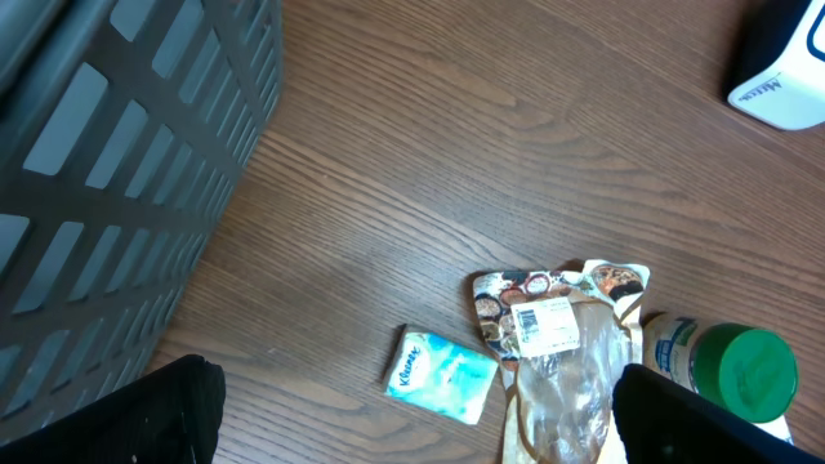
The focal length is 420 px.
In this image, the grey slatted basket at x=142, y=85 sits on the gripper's left.
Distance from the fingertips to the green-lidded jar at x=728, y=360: 0.298 metres.
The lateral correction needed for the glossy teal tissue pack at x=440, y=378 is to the right.
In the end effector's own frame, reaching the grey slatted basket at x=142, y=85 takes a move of 0.078 metres to the left, 0.058 metres up and 0.056 metres forward.
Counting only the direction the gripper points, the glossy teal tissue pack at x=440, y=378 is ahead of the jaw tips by 0.160 metres.
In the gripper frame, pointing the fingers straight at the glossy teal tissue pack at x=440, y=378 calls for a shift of 0.020 metres to the right and 0.160 metres down.
